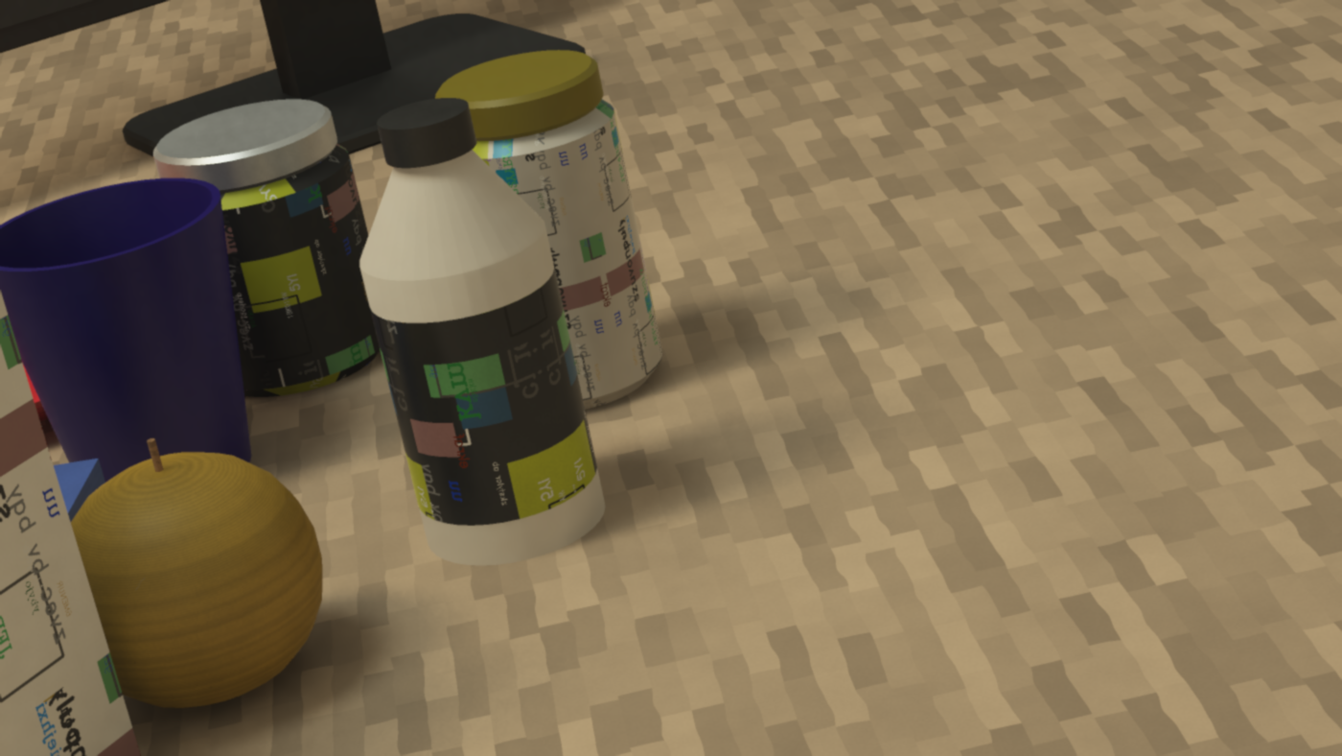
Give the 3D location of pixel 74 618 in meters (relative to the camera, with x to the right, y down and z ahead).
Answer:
(-0.172, 0.069, 0.765)

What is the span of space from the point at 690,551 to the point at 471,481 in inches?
2.97

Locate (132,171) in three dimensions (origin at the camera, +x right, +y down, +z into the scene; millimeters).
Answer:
(-283, -108, 1392)

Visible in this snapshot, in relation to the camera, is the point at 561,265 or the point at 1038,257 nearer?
the point at 561,265

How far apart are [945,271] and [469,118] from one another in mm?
267

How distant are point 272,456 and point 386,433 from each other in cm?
4.4

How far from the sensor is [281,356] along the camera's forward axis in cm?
104.2

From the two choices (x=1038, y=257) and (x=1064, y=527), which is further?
(x=1038, y=257)

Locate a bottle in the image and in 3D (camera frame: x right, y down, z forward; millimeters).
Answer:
(475, 348), at (-62, -9, 849)

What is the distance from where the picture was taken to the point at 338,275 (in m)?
1.043

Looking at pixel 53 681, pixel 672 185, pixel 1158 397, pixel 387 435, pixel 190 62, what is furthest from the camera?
pixel 190 62

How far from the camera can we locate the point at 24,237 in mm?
989

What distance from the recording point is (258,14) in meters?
1.666

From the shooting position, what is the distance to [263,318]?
1036mm

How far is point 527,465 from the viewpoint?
2.844 feet

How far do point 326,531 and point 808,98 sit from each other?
17.74 inches

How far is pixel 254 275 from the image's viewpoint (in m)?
1.029

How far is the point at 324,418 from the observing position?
1.025 metres
